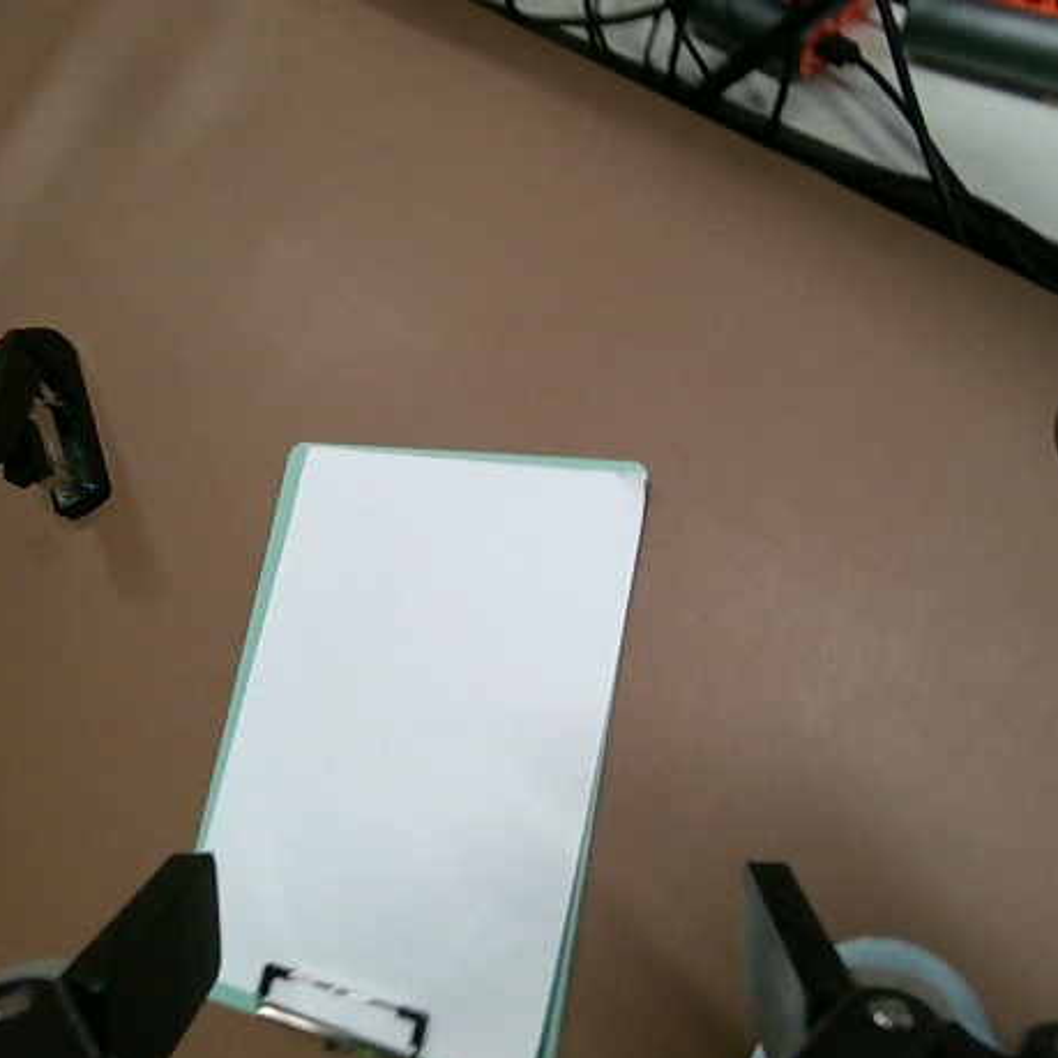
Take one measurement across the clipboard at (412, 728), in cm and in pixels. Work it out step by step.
True size ≈ 30.6 cm
Opposite edges: (360, 1053), (457, 452)
Size in the image = √((457 - 360)² + (1053 - 452)²) = 609 px
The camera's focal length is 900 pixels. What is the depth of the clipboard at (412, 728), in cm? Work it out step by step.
Depth = focal length · true size / size in the image = 900 · 30.6 / 609 = 45.2 cm
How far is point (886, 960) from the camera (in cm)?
36.0
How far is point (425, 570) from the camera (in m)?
0.482
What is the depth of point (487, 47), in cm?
55.8
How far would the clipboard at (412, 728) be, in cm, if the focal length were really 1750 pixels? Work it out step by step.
Depth = focal length · true size / size in the image = 1750 · 30.6 / 609 = 87.9 cm
